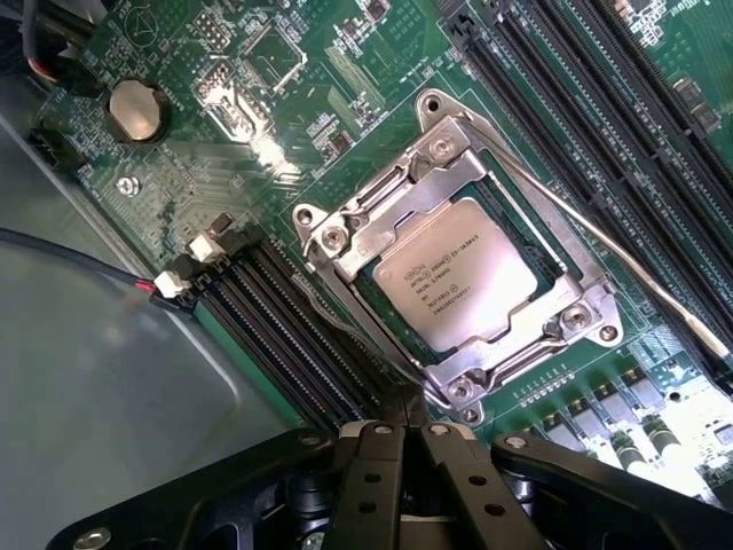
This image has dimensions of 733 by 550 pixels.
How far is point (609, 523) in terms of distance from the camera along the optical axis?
82 mm

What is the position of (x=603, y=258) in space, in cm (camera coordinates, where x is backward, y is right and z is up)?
(-14.4, 7.6, 0.7)

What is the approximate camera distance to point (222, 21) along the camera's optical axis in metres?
0.15

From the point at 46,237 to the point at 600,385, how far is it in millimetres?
197

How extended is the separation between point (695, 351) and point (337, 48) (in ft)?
0.49

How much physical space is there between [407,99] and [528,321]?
0.08 metres

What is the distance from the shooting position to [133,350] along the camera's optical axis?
15.2 cm

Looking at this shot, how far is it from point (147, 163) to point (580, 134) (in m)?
0.15

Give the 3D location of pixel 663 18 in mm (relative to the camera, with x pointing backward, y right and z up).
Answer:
(-125, 83, 73)

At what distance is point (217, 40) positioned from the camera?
15.0 cm

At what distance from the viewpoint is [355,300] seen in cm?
16.2

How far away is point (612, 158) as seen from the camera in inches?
5.25

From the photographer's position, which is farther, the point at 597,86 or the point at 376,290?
the point at 376,290

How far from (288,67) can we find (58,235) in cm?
9.9

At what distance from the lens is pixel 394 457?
0.322 feet

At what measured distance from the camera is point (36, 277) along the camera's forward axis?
139 millimetres

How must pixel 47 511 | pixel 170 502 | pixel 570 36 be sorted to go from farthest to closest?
pixel 570 36, pixel 47 511, pixel 170 502

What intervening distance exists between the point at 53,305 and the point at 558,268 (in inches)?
6.27

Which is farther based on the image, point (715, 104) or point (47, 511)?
point (715, 104)

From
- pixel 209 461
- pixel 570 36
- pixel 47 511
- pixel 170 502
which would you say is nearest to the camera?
pixel 170 502

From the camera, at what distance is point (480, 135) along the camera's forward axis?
0.13 metres

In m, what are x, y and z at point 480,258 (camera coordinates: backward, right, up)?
(-0.145, 0.037, 0.007)

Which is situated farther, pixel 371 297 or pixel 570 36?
pixel 371 297
